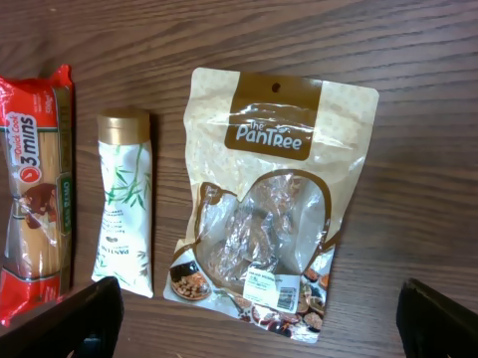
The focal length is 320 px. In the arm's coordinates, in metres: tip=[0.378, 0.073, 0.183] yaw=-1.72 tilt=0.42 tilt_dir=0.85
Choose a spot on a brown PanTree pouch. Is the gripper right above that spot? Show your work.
Brown PanTree pouch: at (279, 127)
Spot straight below the gripper: (336, 178)
Gap right in the image ≈ -0.046 m
Gap up in the image ≈ 0.039 m
Image right, in the arm's axes = (cos(yaw), sin(yaw)) = (cos(-1.72), sin(-1.72)) = (-0.149, -0.989)
Image up, in the arm's axes = (-sin(yaw), cos(yaw)) = (0.989, -0.149)
Move = gap right × image right + gap up × image up = -0.046 × (-0.149, -0.989) + 0.039 × (0.989, -0.149) = (0.045, 0.040) m
Goal = tip + move = (0.378, 0.073) + (0.045, 0.040) = (0.423, 0.113) m
Length of the move = √(0.045² + 0.040²) = 0.060 m
Lined up (within 0.02 m)? 0.060 ≥ 0.02, so no
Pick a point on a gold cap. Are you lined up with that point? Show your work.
Gold cap: at (122, 122)
Spot straight below the gripper: (336, 178)
Gap right in the image ≈ -0.189 m
Gap up in the image ≈ 0.040 m
Image right, in the arm's axes = (cos(yaw), sin(yaw)) = (cos(-1.72), sin(-1.72)) = (-0.149, -0.989)
Image up, in the arm's axes = (-sin(yaw), cos(yaw)) = (0.989, -0.149)
Move = gap right × image right + gap up × image up = -0.189 × (-0.149, -0.989) + 0.040 × (0.989, -0.149) = (0.068, 0.181) m
Goal = tip + move = (0.378, 0.073) + (0.068, 0.181) = (0.446, 0.254) m
Length of the move = √(0.068² + 0.181²) = 0.193 m
Lined up (within 0.02 m)? 0.193 ≥ 0.02, so no
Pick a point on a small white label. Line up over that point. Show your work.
Small white label: at (271, 289)
Spot straight below the gripper: (336, 178)
Gap right in the image ≈ -0.048 m
Gap up in the image ≈ -0.102 m
Image right, in the arm's axes = (cos(yaw), sin(yaw)) = (cos(-1.72), sin(-1.72)) = (-0.149, -0.989)
Image up, in the arm's axes = (-sin(yaw), cos(yaw)) = (0.989, -0.149)
Move = gap right × image right + gap up × image up = -0.048 × (-0.149, -0.989) + (-0.102) × (0.989, -0.149) = (-0.094, 0.063) m
Goal = tip + move = (0.378, 0.073) + (-0.094, 0.063) = (0.284, 0.136) m
Length of the move = √((-0.094)² + 0.063²) = 0.113 m
Lined up before moving (within 0.02 m)? 0.113 ≥ 0.02, so no
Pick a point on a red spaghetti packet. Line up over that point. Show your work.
Red spaghetti packet: at (32, 100)
Spot straight below the gripper: (336, 178)
Gap right in the image ≈ -0.304 m
Gap up in the image ≈ 0.060 m
Image right, in the arm's axes = (cos(yaw), sin(yaw)) = (cos(-1.72), sin(-1.72)) = (-0.149, -0.989)
Image up, in the arm's axes = (-sin(yaw), cos(yaw)) = (0.989, -0.149)
Move = gap right × image right + gap up × image up = -0.304 × (-0.149, -0.989) + 0.060 × (0.989, -0.149) = (0.105, 0.292) m
Goal = tip + move = (0.378, 0.073) + (0.105, 0.292) = (0.483, 0.365) m
Length of the move = √(0.105² + 0.292²) = 0.310 m
Lined up before moving (within 0.02 m)? 0.310 ≥ 0.02, so no
